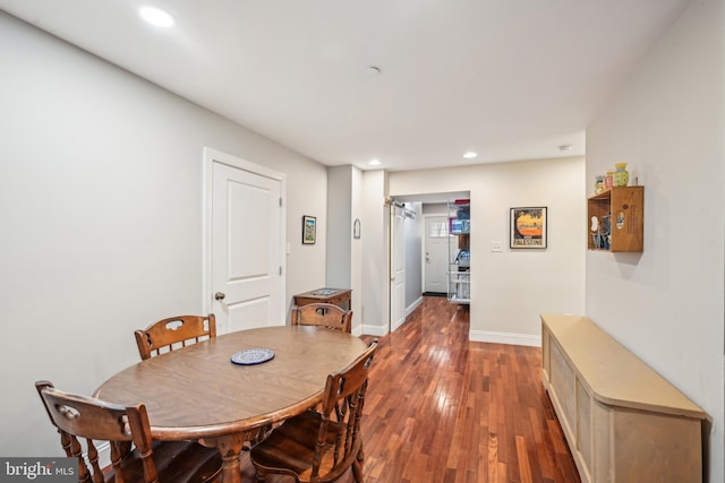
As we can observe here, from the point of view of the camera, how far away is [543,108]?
256 cm

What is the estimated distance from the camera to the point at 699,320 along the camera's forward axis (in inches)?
53.7

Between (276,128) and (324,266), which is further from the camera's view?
(324,266)

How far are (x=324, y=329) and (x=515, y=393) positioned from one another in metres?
1.90

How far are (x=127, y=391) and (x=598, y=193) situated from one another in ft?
9.37

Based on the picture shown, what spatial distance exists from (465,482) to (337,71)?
2.52 metres

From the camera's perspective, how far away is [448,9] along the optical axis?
1.48 meters

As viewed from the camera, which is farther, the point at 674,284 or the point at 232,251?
the point at 232,251

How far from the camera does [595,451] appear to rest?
5.02ft

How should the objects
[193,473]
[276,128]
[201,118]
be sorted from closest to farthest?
[193,473]
[201,118]
[276,128]

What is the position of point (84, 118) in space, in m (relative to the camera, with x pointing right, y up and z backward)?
(-1.57, 0.70, -1.82)

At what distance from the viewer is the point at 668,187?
1621 mm

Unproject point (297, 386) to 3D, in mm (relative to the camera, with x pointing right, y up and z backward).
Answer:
(-269, -598, -1333)

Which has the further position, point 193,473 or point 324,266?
point 324,266

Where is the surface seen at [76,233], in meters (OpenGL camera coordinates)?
(-1.58, 0.04, -1.78)

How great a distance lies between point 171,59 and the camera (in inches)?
75.4

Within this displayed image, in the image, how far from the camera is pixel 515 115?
107 inches

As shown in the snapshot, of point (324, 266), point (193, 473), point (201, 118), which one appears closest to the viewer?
point (193, 473)

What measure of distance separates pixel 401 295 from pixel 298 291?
2.14 m

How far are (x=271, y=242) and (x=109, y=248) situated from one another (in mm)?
1545

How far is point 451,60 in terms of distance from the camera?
190 cm

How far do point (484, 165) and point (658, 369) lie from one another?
3.22 metres

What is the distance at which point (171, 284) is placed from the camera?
7.61 feet
